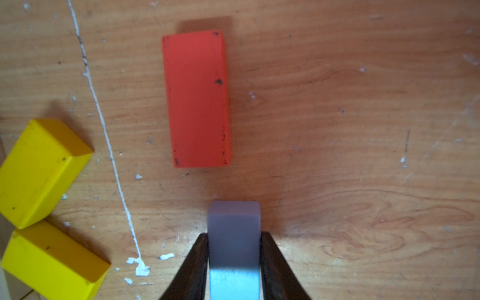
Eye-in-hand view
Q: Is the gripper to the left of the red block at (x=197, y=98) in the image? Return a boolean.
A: false
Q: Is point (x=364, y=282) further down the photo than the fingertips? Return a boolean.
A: True.
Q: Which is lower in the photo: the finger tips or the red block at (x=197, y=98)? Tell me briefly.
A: In the photo, the finger tips appear lower than the red block at (x=197, y=98).
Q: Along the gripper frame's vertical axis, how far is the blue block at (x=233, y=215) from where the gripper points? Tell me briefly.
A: 1.9 centimetres up relative to the gripper axis.
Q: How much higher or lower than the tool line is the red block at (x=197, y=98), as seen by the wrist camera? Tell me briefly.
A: I'd say 7.0 centimetres up.
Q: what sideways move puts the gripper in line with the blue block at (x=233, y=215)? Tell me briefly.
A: Should be 0.1 centimetres to the left.
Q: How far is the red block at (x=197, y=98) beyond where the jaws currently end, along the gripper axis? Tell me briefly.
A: 2.2 centimetres along the approach axis.
